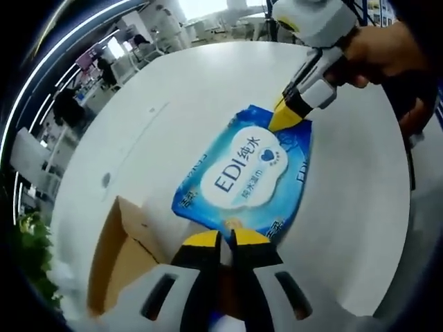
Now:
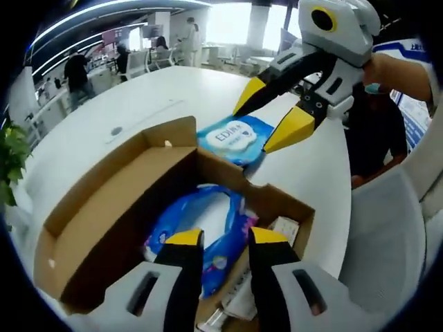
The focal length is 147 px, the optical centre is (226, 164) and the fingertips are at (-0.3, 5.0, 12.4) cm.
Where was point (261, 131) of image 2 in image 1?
[292, 139]
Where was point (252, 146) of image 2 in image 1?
[283, 184]
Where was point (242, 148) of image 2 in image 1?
[268, 197]
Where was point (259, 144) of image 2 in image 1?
[295, 172]
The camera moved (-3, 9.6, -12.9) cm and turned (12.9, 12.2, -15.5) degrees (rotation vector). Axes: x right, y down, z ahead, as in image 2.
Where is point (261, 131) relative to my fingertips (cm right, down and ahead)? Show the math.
Match in image 1: (292, 139)
Lens distortion: small
With the camera's turn undone = (292, 139) rotated by (-12.9, -12.2, 15.5) degrees = (257, 186)
Parallax in y = 186 - 131 = 55 px
Pixels from centre = 186 - 164 = 22 px
Depth = (focal length · move down - pixels from centre · move ahead) / parallax = (147 · 9.6 - 22 · (-12.9)) / 55 = (1411.2 - (-283.8)) / 55 = 1695 / 55 = 30.8 cm
Right of the camera ≈ 7.5 cm
Down from the camera ≈ -7.4 cm
From the fingertips = (right, down, depth) - fingertips = (7.5, -7.4, 30.8) - (-0.3, 5.0, 12.4) = (7.8, -12.4, 18.4) cm
Between the fingers? no
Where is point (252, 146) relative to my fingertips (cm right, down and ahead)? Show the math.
Match in image 1: (283, 184)
Lens distortion: small
With the camera's turn undone = (283, 184) rotated by (-12.9, -12.2, 15.5) degrees = (240, 228)
Parallax in y = 228 - 146 = 82 px
Pixels from centre = 228 - 164 = 64 px
Depth = (focal length · move down - pixels from centre · move ahead) / parallax = (147 · 9.6 - 64 · (-12.9)) / 82 = (1411.2 - (-825.6)) / 82 = 2236.8 / 82 = 27.3 cm
Right of the camera = (x - centre x) · depth / focal length = (252 - 226) · 27.3 / 147 = 4.8 cm
Down from the camera = (y - centre y) · depth / focal length = (146 - 164) · 27.3 / 147 = -3.3 cm
From the fingertips = (right, down, depth) - fingertips = (4.8, -3.3, 27.3) - (-0.3, 5.0, 12.4) = (5.1, -8.3, 14.9) cm
Between the fingers? no
